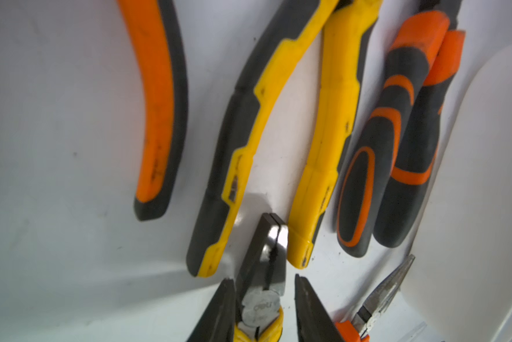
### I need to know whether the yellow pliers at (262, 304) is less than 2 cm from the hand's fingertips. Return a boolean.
True

